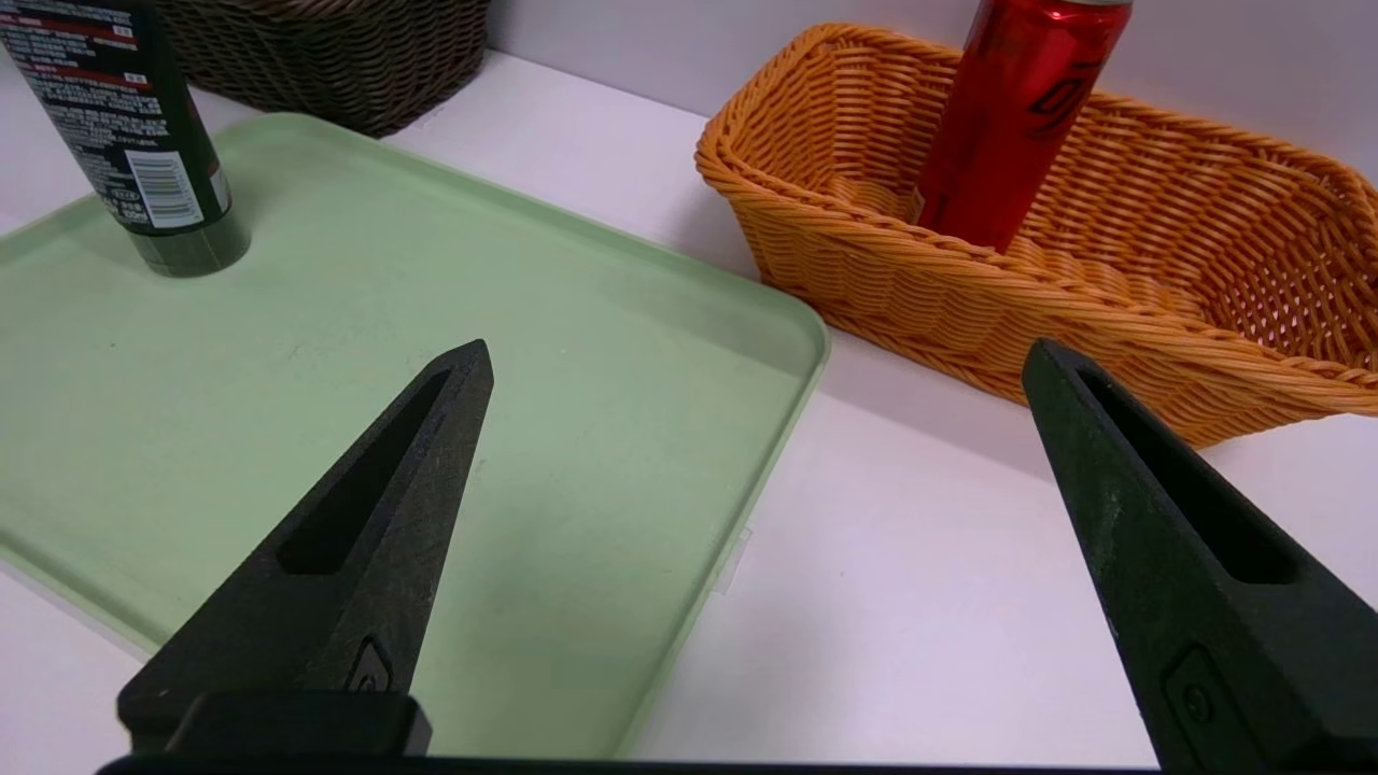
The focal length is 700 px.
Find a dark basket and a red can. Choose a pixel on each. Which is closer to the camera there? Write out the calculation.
Dark basket: pixel (356, 62), depth ≈ 39.3 cm
Red can: pixel (1040, 41), depth ≈ 27.4 cm
Comparison: 27.4 < 39.3
Answer: red can
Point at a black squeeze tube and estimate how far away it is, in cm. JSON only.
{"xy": [88, 46], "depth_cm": 27.6}
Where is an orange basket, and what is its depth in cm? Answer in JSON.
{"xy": [1189, 262], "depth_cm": 38.0}
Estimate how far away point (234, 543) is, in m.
0.255
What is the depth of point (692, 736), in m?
0.226
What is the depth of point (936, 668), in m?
0.247
